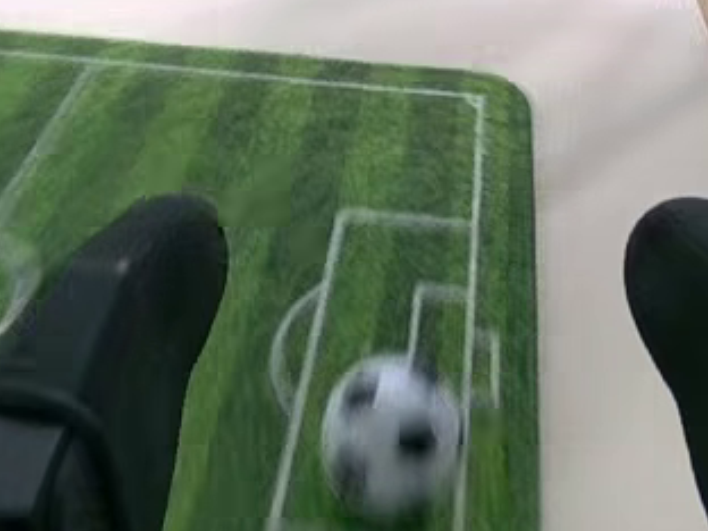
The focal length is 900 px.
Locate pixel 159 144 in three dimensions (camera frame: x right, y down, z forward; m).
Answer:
(-0.048, -0.030, 0.220)

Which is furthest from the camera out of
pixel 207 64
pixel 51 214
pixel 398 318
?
pixel 207 64

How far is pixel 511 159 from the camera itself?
211 mm

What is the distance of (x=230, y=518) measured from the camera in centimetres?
14.7

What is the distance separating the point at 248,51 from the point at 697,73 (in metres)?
0.12

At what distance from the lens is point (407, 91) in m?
0.23

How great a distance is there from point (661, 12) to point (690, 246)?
190 mm

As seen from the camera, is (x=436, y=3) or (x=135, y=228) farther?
(x=436, y=3)

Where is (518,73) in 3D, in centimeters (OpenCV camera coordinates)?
(4.4, -5.2, 23.7)

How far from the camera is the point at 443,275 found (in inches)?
7.28

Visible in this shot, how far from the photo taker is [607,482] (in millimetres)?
150

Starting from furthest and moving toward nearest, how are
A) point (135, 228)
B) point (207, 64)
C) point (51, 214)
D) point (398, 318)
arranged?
point (207, 64) → point (51, 214) → point (398, 318) → point (135, 228)

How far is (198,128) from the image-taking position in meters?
0.22

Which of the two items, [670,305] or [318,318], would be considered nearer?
[670,305]

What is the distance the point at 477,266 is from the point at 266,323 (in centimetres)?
4.5

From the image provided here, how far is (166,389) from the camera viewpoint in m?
0.09

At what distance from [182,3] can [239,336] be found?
13.4cm

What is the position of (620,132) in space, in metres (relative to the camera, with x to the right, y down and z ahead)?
(0.066, -0.033, 0.218)

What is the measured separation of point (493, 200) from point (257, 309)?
0.06 metres

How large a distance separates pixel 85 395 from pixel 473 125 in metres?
0.17

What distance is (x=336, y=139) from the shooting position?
218mm

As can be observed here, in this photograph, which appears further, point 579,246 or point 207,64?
point 207,64

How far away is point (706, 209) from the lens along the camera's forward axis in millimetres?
95
